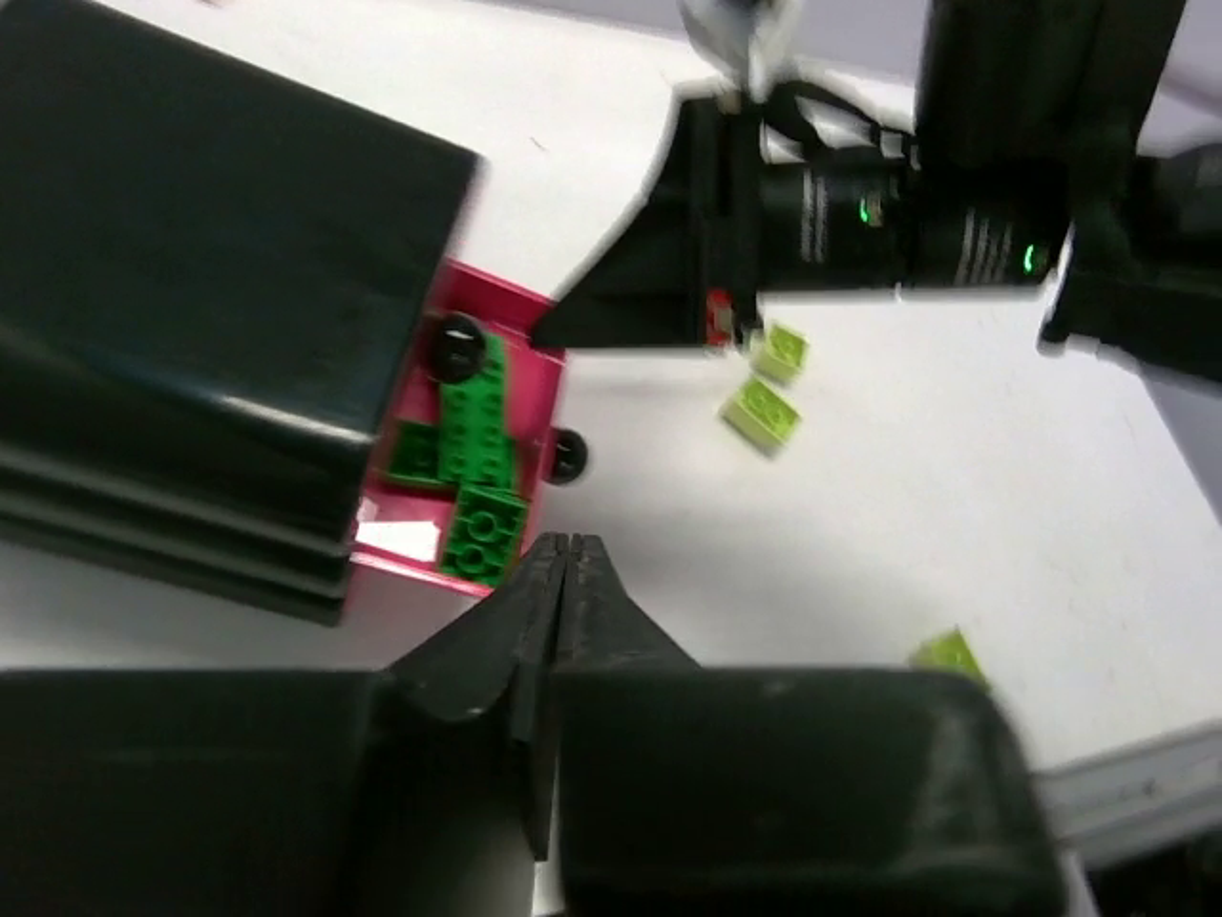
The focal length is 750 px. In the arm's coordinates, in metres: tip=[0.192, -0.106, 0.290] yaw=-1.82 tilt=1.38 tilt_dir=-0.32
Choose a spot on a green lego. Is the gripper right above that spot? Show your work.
Green lego: at (757, 411)
Where the gripper would land: (397, 739)
Offset right in the image ≈ 0.221 m
Offset up in the image ≈ 0.232 m
Image right, in the arm's axes = (cos(yaw), sin(yaw)) = (cos(-1.82), sin(-1.82)) = (-0.247, -0.969)
Image up, in the arm's axes = (-sin(yaw), cos(yaw)) = (0.969, -0.247)
Move = offset right × image right + offset up × image up = 0.221 × (-0.247, -0.969) + 0.232 × (0.969, -0.247) = (0.170, -0.271) m
New position = tip + move = (0.192, -0.106) + (0.170, -0.271) = (0.362, -0.377) m
Distance to move = √(0.170² + (-0.271)²) = 0.320 m
Lined up (within 0.02 m)? 0.320 ≥ 0.02, so no
